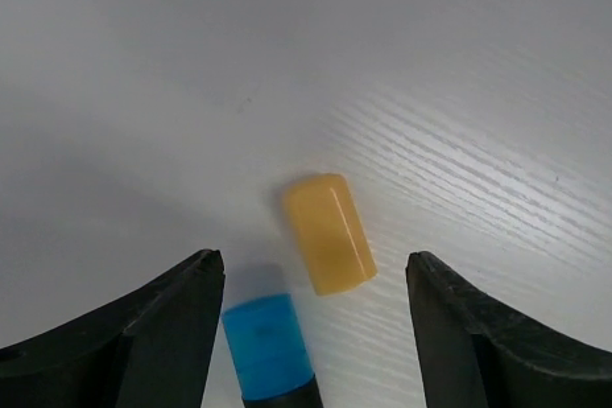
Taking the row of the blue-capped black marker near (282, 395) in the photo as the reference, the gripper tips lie above it.
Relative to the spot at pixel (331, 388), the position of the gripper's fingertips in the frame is higher.
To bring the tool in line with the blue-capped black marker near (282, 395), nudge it left.
